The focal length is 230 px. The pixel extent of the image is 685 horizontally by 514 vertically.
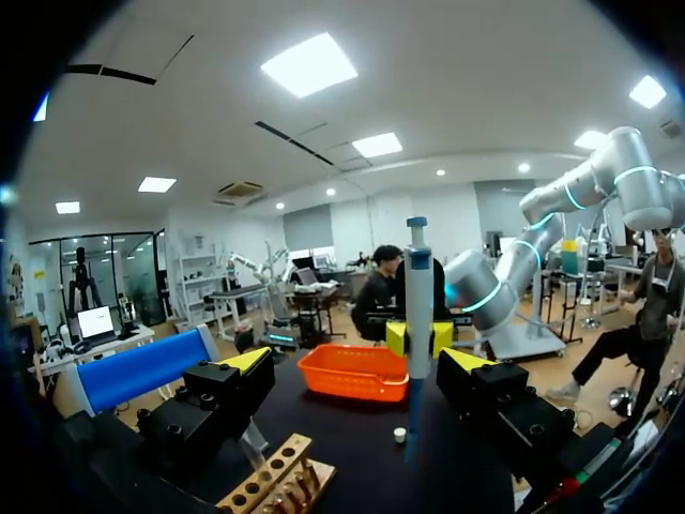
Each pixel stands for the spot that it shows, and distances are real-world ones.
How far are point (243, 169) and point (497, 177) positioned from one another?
5097mm

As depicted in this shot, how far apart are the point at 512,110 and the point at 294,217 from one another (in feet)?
19.20

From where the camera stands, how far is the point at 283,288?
121.49 inches

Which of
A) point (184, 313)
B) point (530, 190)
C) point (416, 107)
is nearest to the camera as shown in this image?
point (416, 107)

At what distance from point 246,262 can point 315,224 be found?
11.754 feet

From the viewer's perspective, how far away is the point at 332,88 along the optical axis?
5.141 feet

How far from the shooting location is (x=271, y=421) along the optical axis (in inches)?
16.71

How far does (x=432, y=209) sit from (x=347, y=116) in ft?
11.33

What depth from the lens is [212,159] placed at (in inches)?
92.43

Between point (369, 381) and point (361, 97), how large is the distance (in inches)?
91.35

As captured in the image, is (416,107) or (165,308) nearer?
(416,107)

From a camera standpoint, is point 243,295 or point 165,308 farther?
point 165,308

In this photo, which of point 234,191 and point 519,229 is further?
point 519,229

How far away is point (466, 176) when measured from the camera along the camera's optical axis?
13.540ft

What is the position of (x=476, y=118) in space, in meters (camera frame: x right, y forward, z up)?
(1.510, 2.032, 1.833)

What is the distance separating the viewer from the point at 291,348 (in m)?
2.70

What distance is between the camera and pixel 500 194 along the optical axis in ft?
14.20

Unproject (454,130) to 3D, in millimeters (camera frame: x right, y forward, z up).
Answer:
(1351, 2420, 1848)

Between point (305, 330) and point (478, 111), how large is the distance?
11.429ft

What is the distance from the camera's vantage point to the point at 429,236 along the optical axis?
504.4 cm

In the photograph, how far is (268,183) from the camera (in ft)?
12.61

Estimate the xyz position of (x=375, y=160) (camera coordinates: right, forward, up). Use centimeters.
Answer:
(36.2, 347.5, 179.5)

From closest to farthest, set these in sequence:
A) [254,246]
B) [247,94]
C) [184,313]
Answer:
[247,94] → [184,313] → [254,246]
